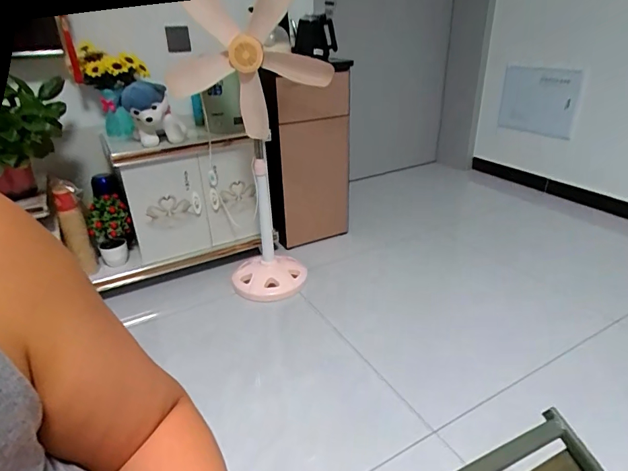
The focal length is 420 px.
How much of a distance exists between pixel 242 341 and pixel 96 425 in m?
1.223

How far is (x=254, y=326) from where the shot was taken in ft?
4.792

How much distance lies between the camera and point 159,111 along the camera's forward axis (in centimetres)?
127.4

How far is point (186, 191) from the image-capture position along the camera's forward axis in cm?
142.0

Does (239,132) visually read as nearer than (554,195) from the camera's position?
Yes

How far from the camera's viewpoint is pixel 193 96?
142.3 centimetres

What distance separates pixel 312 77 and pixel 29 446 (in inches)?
42.59

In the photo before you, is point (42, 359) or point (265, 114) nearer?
point (42, 359)

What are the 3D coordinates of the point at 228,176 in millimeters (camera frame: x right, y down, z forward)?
(-305, -209, 1482)

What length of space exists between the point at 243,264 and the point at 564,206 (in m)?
1.719

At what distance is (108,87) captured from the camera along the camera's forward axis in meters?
1.377

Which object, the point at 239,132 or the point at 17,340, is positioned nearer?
the point at 17,340

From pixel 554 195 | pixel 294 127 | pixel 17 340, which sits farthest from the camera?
pixel 554 195

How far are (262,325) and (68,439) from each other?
3.974ft

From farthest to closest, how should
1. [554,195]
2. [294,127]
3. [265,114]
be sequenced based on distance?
[554,195] → [294,127] → [265,114]

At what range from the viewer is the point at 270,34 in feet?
4.981

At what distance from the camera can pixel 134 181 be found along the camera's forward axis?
4.478 feet

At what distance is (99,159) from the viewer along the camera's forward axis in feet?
4.959

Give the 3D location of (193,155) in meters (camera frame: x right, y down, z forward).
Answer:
(-0.405, -0.267, 1.396)

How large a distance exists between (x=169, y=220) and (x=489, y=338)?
1394mm

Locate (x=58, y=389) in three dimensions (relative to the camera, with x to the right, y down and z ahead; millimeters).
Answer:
(-146, 88, 238)

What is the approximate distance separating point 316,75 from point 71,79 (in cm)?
91.8

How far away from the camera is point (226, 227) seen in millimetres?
1553
